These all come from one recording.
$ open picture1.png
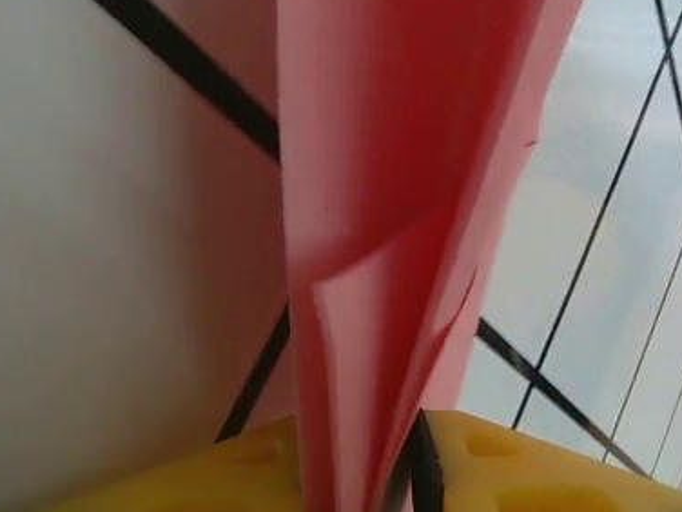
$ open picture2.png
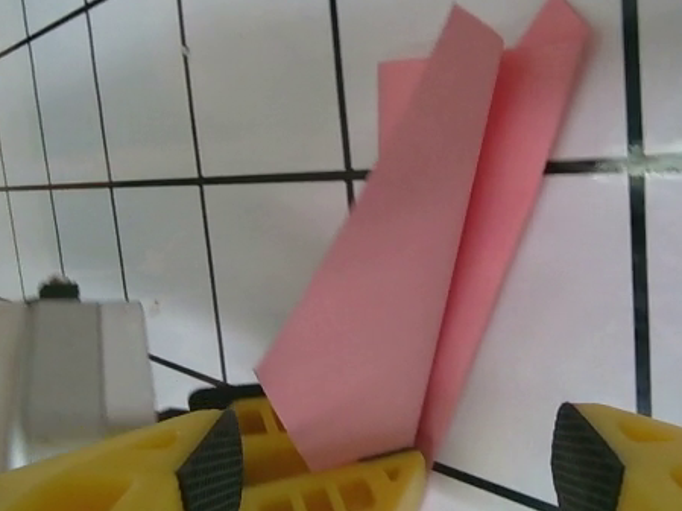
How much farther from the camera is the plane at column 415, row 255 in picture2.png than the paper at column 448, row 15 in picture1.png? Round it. 0.08 m.
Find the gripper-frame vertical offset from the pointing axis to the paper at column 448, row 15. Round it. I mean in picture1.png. Up 0.05 m.
